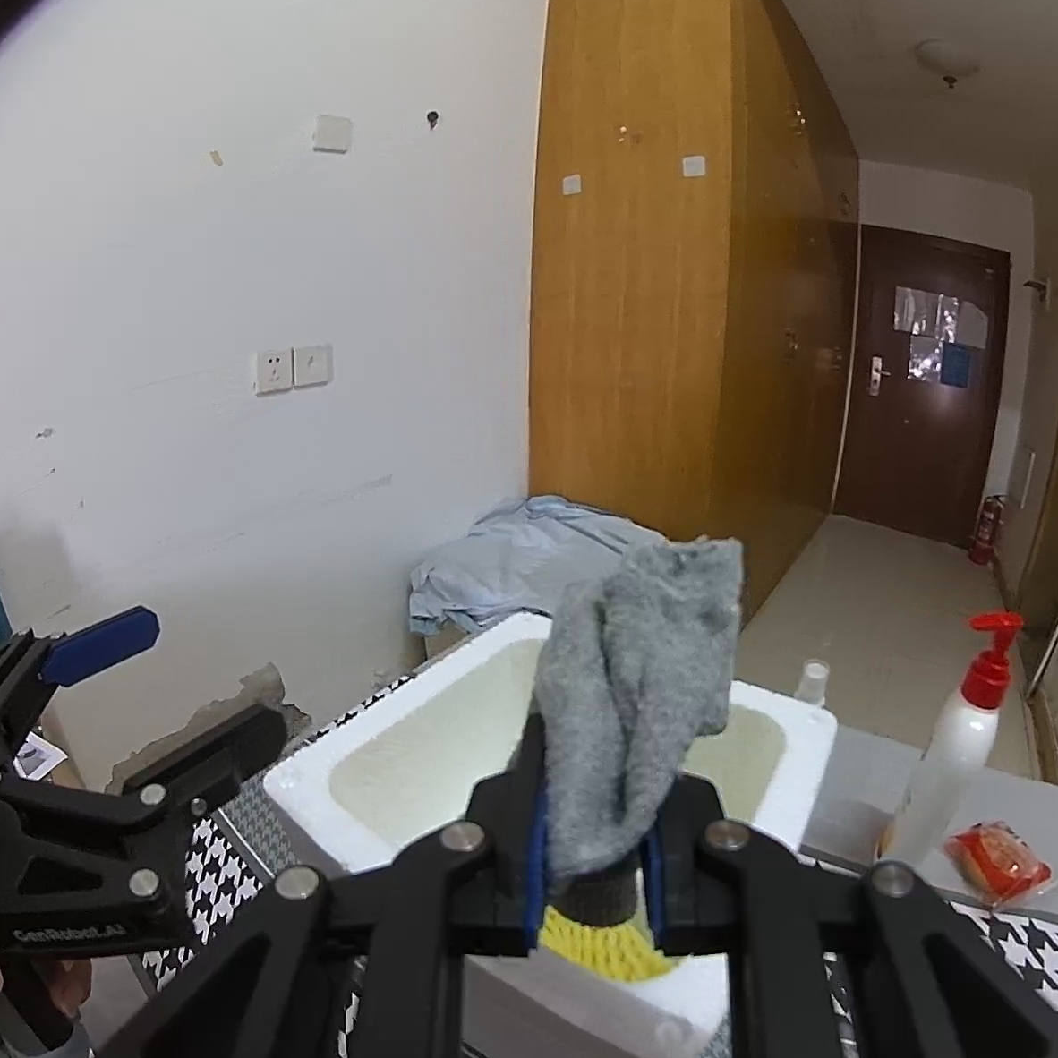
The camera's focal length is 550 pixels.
Report the point-to-point distance between the red snack packet at (997,863) and the grey towel at (639,688).
[A] 37 cm
[B] 59 cm
Answer:
[A] 37 cm
Give me the width of the grey towel at (639,688), please.
[A] 6 cm
[B] 4 cm
[C] 2 cm
Answer:
[B] 4 cm
Which would the camera see as farther away: the grey towel at (639,688) or the red snack packet at (997,863)?
[A] the red snack packet
[B] the grey towel
Answer:
[A] the red snack packet
